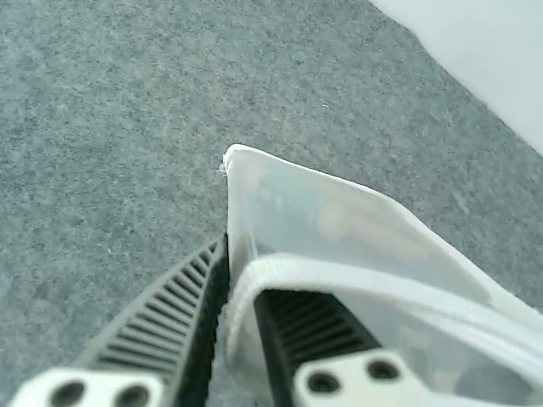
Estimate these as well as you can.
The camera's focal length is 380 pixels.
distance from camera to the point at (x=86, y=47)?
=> approx. 30.0 centimetres
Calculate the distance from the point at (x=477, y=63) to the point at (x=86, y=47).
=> approx. 40.0 centimetres
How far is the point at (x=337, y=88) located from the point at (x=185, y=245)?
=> approx. 22.3 centimetres
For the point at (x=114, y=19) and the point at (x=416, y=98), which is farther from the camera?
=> the point at (x=416, y=98)
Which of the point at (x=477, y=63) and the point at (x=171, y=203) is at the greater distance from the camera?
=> the point at (x=477, y=63)
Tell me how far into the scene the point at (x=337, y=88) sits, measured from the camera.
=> approx. 37.9 centimetres
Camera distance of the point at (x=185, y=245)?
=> approx. 26.4 centimetres
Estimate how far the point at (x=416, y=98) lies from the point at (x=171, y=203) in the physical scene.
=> approx. 28.7 centimetres
